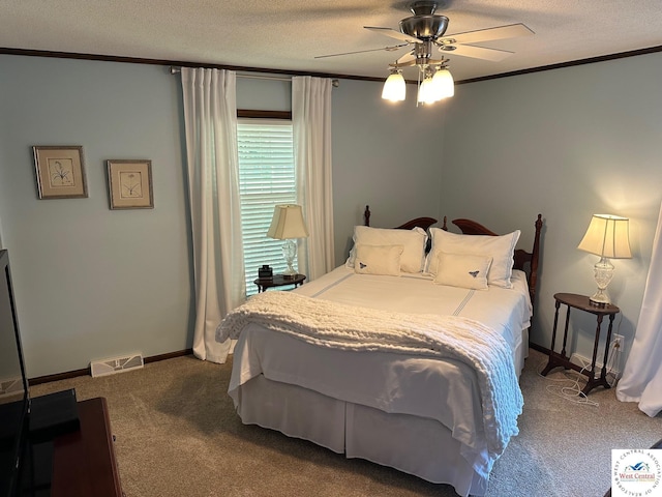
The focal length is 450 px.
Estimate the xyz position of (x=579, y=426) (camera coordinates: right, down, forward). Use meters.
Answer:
(1.59, 1.13, 2.85)

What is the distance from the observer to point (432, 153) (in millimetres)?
4637

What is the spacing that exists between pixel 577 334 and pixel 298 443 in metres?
2.44

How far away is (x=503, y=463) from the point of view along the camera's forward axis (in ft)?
8.22

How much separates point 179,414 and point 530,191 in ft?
10.8

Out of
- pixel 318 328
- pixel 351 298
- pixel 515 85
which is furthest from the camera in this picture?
pixel 515 85

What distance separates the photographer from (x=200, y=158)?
3.55m

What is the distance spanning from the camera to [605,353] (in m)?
3.17

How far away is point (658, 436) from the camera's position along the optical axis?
8.97ft

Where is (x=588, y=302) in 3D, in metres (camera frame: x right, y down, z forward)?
(1.89, 0.40, 3.27)

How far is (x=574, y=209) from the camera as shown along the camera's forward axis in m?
3.55

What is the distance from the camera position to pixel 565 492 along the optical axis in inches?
90.2

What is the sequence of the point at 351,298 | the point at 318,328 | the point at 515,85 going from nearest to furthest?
1. the point at 318,328
2. the point at 351,298
3. the point at 515,85

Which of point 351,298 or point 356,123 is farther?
point 356,123

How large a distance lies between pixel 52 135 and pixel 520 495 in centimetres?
368

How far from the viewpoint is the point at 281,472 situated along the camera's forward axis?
8.02 feet

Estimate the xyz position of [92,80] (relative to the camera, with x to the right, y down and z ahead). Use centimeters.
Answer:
(-171, -120, 319)

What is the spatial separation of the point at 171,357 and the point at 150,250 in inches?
37.5

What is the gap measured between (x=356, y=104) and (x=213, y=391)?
279 cm

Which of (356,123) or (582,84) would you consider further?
(356,123)

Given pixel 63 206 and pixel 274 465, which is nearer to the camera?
pixel 274 465

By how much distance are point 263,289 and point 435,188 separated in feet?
7.11

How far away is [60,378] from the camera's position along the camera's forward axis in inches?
134
